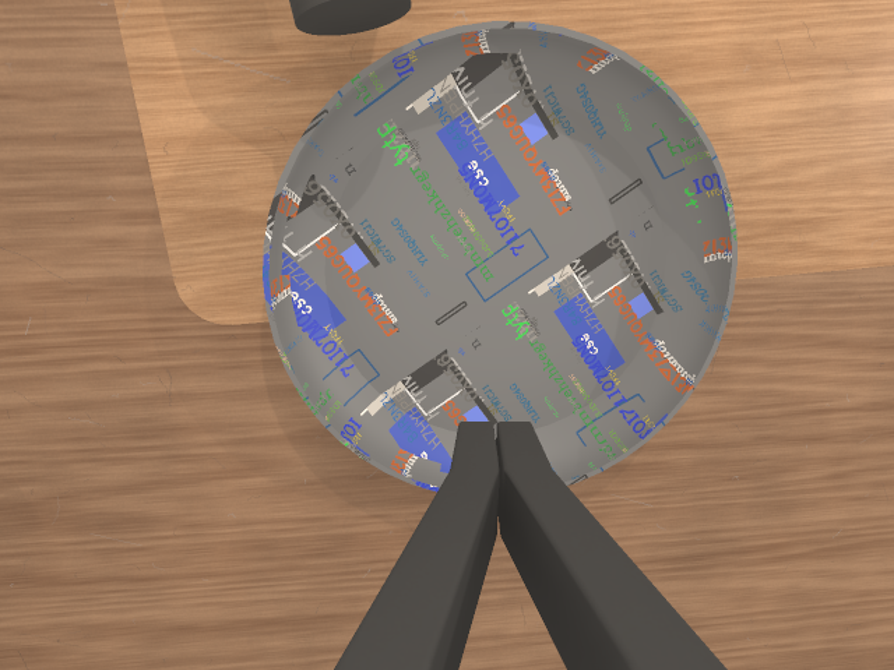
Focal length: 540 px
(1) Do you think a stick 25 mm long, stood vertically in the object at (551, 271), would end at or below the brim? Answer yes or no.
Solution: No
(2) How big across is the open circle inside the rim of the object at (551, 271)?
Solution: Approximately 146 mm
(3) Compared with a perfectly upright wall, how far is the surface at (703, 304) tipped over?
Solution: Approximately 35 degrees
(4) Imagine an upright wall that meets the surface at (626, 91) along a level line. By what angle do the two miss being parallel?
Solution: Approximately 39 degrees
